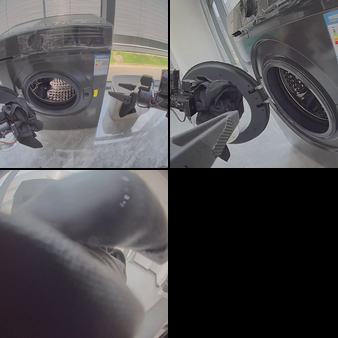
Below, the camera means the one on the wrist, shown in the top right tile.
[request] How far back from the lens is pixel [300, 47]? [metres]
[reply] about 0.255 metres
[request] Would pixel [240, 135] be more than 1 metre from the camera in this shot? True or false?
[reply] false
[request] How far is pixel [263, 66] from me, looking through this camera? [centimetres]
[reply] about 49.4 centimetres
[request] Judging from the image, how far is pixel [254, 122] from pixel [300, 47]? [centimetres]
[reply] about 50.5 centimetres
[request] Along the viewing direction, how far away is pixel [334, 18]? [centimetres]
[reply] about 14.7 centimetres
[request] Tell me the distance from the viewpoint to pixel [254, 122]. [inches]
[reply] about 26.7 inches
